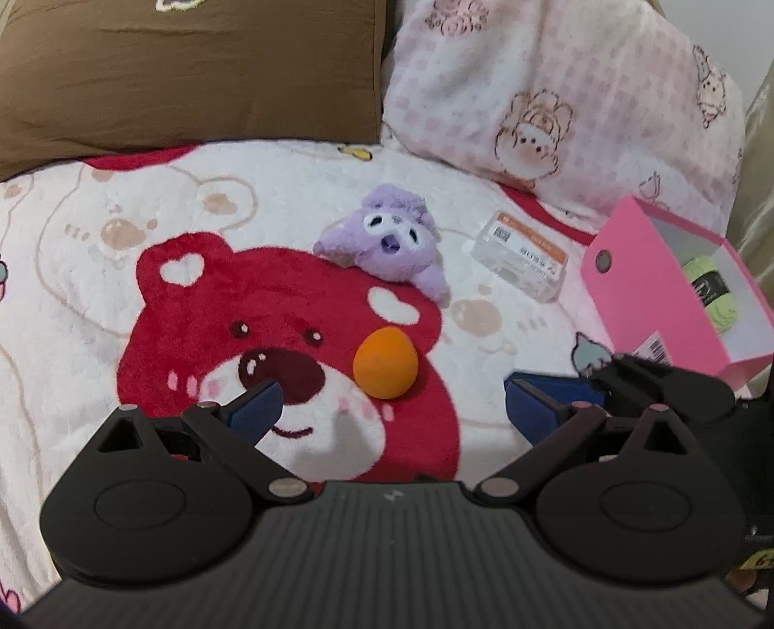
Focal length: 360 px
Calling sorted(objects, key=lambda o: o.y) on pixel coordinates with y pointing down, which is first, the orange egg-shaped sponge or the purple plush toy?
Answer:
the purple plush toy
If the pink box near column 651, row 311 were pushed to the right in the image, would it end up nearer the photo's centre?
Answer:
no
